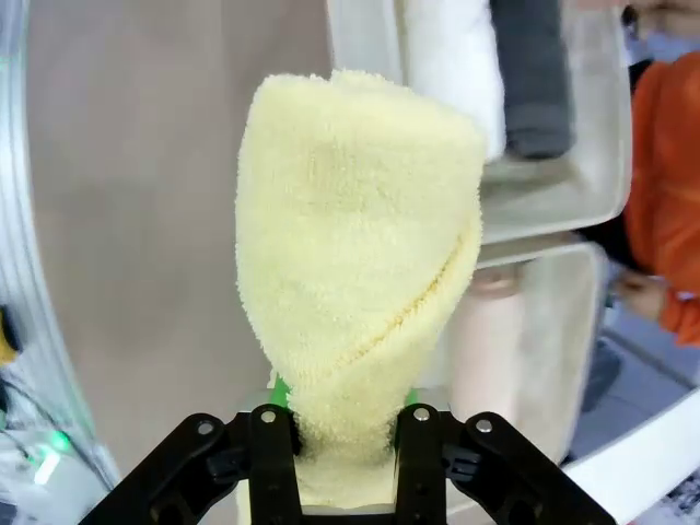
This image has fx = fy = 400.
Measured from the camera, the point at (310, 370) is 11 centimetres away.
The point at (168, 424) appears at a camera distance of 39 centimetres.
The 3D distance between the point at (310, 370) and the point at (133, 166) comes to 31 centimetres.
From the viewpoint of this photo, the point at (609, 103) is 28 centimetres away.
